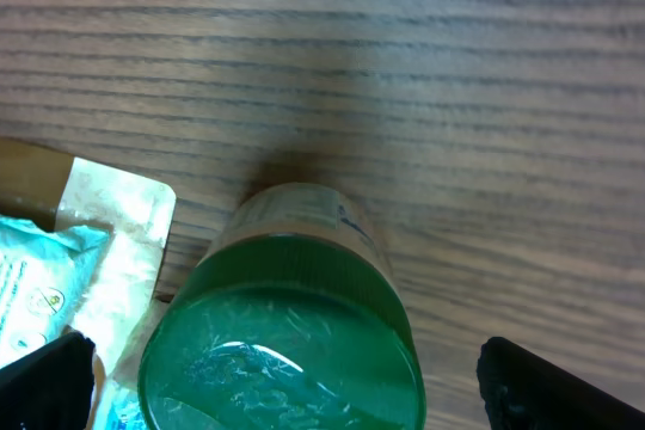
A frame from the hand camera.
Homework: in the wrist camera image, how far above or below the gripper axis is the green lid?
up: 0.013 m
